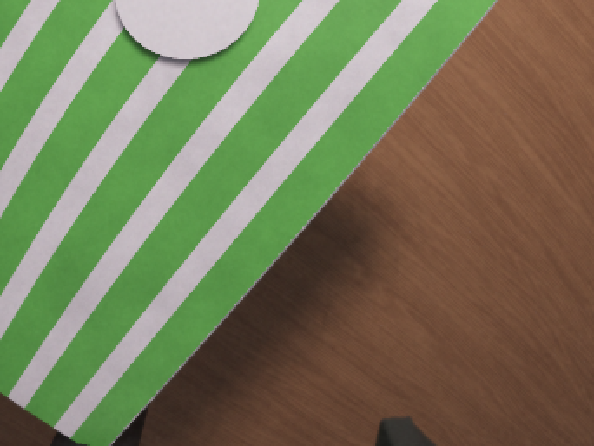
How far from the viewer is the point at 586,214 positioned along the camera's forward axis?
108.7cm

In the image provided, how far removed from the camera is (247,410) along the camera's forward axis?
1.131m

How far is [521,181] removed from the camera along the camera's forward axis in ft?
3.431

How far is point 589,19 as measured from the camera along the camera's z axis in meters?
0.960

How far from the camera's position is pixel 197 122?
1.130 feet

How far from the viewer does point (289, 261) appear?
103.7cm

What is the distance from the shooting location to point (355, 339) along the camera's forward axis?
110.6 cm

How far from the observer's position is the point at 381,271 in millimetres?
1067

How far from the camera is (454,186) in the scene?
103.2cm

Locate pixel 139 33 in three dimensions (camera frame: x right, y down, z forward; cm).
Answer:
(-10.3, -13.1, 31.9)
